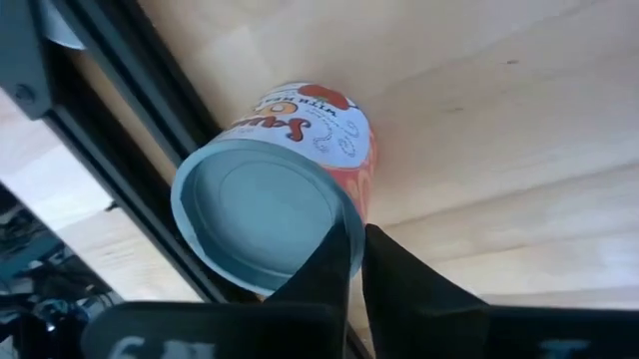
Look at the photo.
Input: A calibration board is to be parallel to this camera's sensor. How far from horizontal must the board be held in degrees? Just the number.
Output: 35
